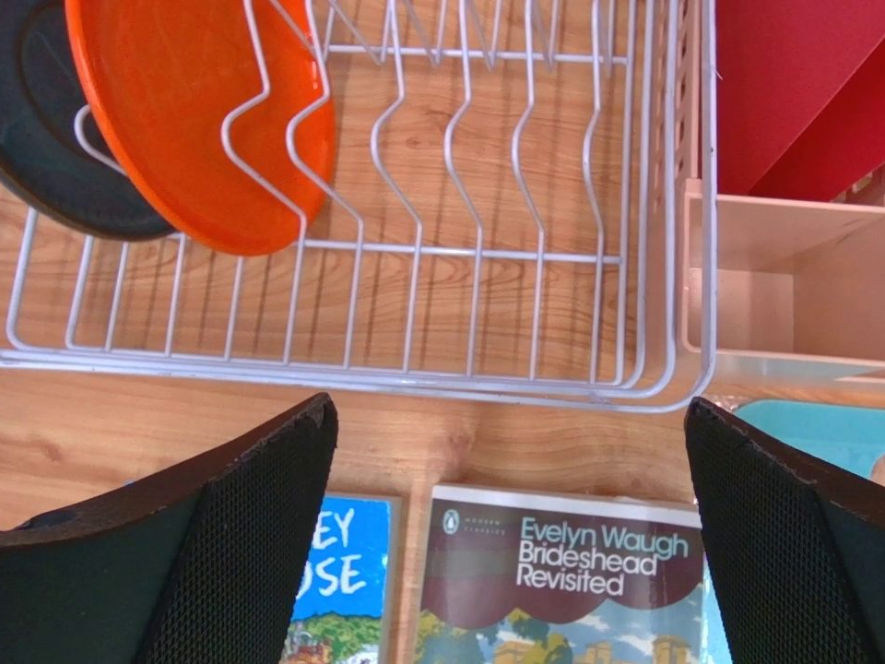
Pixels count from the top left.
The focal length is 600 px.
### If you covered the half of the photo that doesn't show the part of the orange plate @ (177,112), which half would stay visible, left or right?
left

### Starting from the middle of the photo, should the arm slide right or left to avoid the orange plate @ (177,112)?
right

